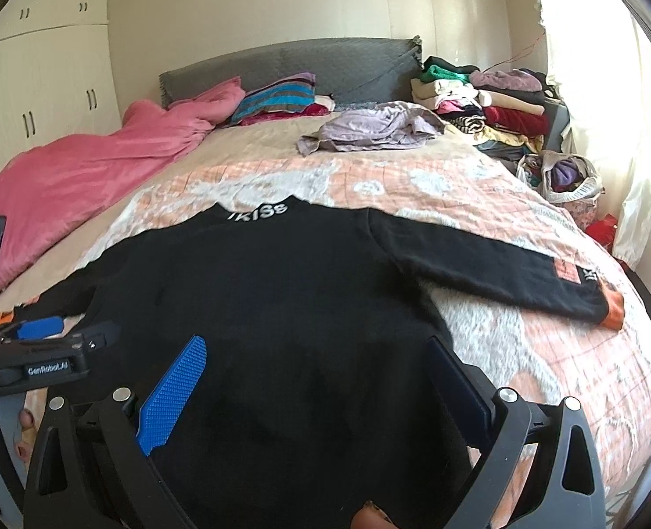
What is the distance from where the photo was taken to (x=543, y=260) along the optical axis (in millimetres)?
273

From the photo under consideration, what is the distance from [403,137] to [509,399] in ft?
2.82

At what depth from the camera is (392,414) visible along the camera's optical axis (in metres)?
0.15

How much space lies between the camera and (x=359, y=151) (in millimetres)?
720

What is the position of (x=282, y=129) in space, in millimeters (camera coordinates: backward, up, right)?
(-1163, 647, -201)

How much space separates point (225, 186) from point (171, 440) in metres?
0.53

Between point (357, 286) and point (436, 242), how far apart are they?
0.428 feet

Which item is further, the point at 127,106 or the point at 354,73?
the point at 127,106

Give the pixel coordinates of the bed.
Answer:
(558, 369)

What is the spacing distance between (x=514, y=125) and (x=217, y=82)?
7.044ft

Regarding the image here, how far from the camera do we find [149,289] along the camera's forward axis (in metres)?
0.28

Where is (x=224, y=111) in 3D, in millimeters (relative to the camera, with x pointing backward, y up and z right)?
(-1448, 987, -646)

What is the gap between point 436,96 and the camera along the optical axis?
1.31m

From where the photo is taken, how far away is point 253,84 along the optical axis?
5.450ft

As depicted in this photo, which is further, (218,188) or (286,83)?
(286,83)

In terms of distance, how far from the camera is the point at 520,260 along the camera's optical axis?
0.27m

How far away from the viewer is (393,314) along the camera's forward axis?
9.14 inches

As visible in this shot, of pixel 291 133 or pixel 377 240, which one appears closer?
pixel 377 240
